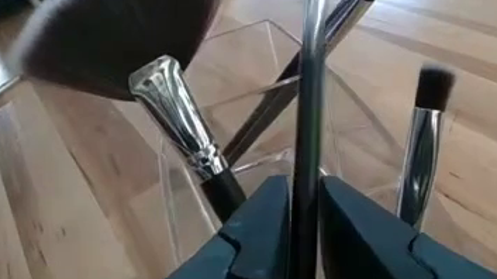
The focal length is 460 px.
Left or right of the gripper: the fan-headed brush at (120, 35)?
left

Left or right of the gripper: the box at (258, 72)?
left

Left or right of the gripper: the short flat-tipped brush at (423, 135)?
right

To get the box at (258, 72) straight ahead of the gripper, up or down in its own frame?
down

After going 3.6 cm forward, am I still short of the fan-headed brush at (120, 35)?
yes

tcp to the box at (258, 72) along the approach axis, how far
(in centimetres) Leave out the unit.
22.8

